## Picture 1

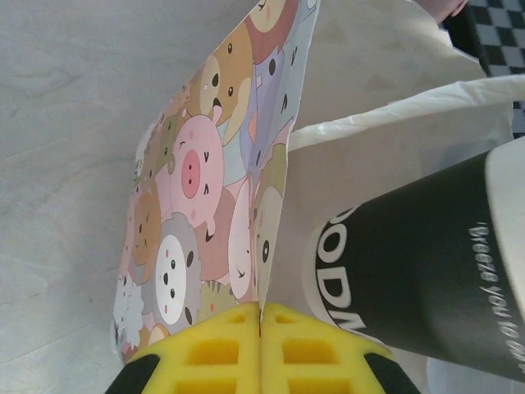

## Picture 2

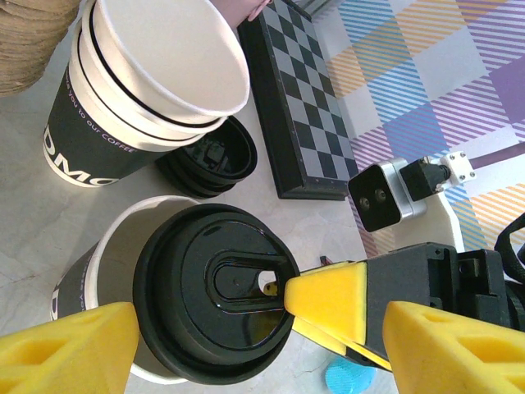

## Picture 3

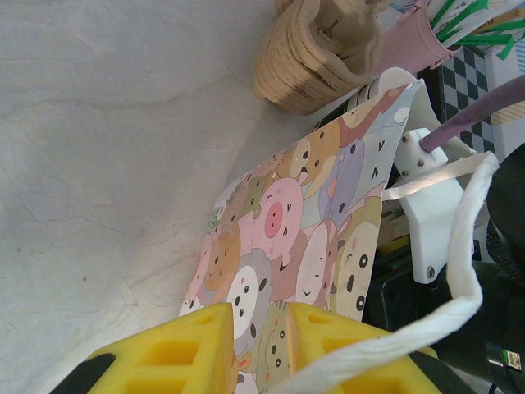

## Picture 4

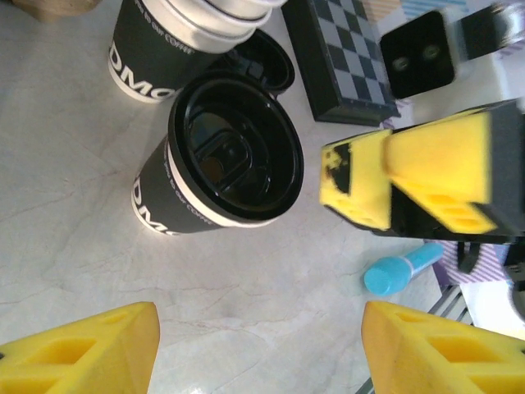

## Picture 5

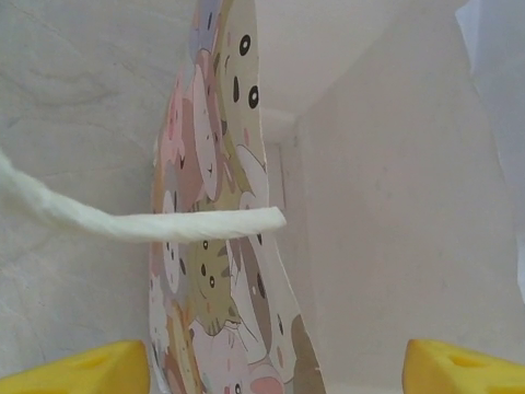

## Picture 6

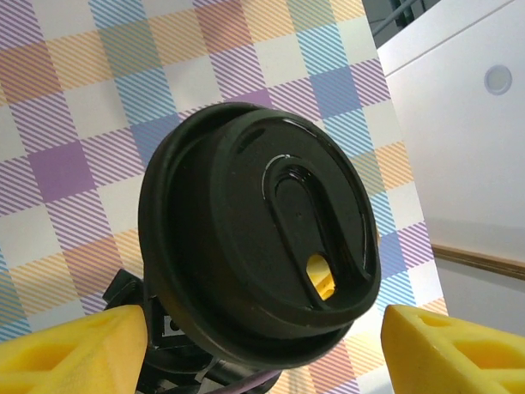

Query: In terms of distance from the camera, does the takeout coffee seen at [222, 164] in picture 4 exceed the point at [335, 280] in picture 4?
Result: no
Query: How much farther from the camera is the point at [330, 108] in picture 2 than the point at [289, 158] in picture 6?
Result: 17.2 inches
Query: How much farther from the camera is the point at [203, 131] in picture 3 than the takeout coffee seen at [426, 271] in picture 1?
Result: 10.9 inches
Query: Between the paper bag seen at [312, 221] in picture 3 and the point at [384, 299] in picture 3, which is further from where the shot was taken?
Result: the paper bag seen at [312, 221] in picture 3
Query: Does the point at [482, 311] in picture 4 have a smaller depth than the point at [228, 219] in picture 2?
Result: no
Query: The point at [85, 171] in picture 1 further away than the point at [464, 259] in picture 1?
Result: yes
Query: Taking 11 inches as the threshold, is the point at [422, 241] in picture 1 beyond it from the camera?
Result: no
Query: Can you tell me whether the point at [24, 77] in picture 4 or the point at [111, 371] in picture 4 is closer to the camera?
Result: the point at [111, 371] in picture 4
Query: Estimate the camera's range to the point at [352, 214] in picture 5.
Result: about 12.0 inches
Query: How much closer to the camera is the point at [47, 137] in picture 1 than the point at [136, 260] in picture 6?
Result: 9.8 inches
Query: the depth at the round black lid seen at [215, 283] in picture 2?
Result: about 5.6 inches
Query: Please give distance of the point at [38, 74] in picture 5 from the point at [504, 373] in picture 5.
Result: about 15.2 inches
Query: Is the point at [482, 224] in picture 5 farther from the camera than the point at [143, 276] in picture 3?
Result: no
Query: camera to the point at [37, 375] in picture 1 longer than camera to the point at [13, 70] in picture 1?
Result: no
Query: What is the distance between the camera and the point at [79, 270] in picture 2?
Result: about 6.2 inches
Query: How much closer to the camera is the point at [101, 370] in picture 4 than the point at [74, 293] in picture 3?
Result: 9.3 inches
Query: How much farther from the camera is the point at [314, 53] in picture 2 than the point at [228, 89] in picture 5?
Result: 17.7 inches
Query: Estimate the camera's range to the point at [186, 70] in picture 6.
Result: about 24.3 inches
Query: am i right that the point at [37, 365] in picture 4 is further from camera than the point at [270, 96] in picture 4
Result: no
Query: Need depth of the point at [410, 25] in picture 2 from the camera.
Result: about 22.3 inches
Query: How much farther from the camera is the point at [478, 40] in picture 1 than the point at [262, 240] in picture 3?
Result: 11.6 inches
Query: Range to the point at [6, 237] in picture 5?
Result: about 12.3 inches
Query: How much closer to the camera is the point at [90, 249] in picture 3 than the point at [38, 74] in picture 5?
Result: 1.9 inches
